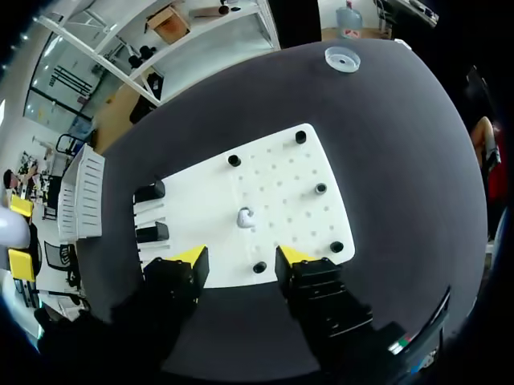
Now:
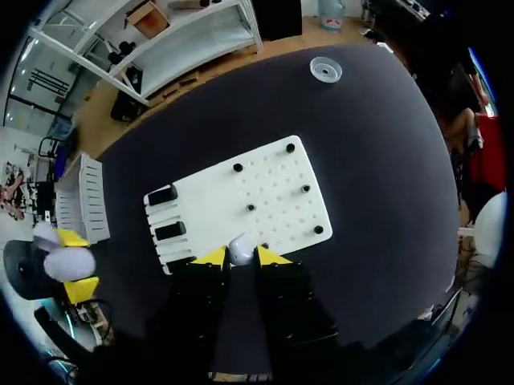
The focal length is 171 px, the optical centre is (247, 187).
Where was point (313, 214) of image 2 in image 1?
[330, 225]
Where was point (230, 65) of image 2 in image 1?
hidden
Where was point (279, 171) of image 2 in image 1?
[287, 166]
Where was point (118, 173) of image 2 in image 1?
[116, 168]
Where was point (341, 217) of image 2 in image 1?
[366, 231]
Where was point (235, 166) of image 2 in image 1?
[230, 158]
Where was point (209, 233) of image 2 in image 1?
[194, 240]
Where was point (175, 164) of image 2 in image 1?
[169, 158]
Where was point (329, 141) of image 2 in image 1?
[350, 132]
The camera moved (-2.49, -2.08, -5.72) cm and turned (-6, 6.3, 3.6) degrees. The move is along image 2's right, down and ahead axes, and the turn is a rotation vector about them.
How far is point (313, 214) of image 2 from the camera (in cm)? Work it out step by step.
Same point in image 1: (330, 225)
Lens distortion: too large to triangulate
Depth ~ 22.4 cm
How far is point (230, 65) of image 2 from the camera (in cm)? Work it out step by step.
Same point in image 1: hidden, so can't triangulate
Depth ~ 114.7 cm
